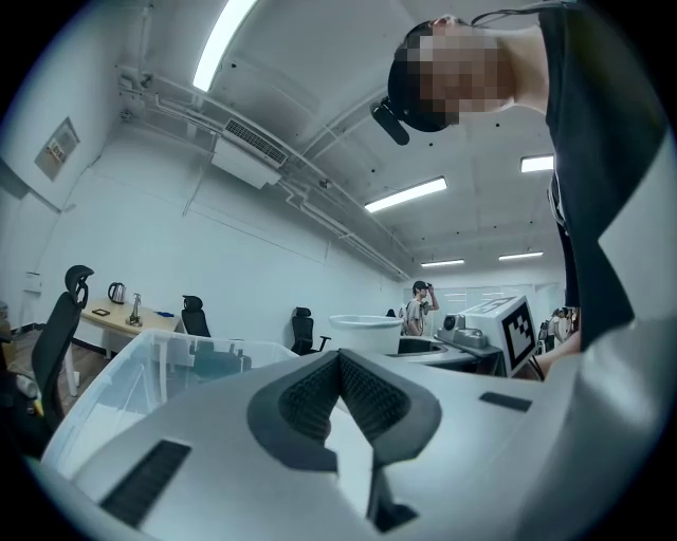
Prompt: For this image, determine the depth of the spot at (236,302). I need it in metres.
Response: 2.178 m

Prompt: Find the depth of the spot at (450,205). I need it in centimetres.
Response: 311.6 cm

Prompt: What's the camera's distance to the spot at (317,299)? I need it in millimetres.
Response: 3258 mm

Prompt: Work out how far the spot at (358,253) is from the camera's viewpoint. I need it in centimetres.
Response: 431.5 cm

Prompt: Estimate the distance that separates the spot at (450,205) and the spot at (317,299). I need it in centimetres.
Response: 368.6 cm

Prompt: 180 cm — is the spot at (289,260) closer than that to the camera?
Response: No

